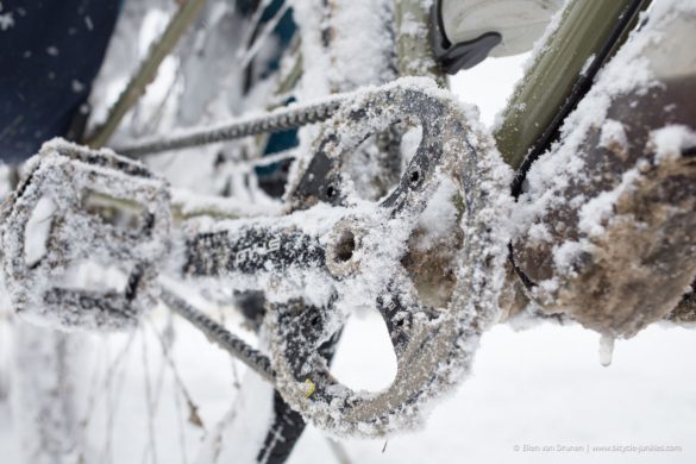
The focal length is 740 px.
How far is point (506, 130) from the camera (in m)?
0.354
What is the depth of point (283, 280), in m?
0.395
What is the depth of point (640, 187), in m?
0.289
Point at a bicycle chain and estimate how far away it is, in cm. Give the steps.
Pixel: (242, 129)
Edges: (118, 152), (346, 98)
Size in the image = sqrt((346 - 118)^2 + (152 - 98)^2) = 234 px
Real size ≈ 15.9 cm
Distance from the camera = focal length * real size / size in the image = 740 * 15.9 / 234 = 50.3 cm
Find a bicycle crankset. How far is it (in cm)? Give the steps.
Pixel: (374, 259)
Edges: (293, 407), (457, 102)
Size in the image = sqrt((457 - 293)^2 + (407 - 102)^2) = 346 px
Real size ≈ 16.4 cm
Distance from the camera = focal length * real size / size in the image = 740 * 16.4 / 346 = 35.1 cm
